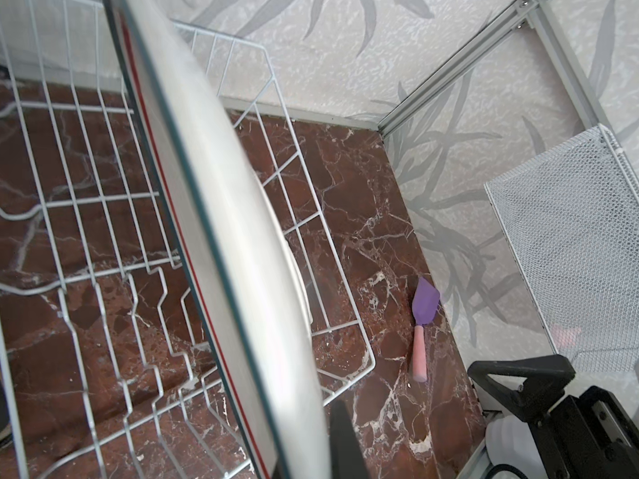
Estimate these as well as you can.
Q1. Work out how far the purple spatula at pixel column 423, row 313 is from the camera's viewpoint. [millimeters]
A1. 635 mm.

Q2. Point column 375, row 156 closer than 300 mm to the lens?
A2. No.

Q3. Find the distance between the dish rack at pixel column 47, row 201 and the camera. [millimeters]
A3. 333 mm.

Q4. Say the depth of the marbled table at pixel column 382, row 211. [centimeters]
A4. 68.5 cm.

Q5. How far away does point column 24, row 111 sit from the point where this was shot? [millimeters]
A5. 349 mm.

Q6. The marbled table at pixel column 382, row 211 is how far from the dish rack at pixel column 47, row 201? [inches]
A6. 22.2 in.

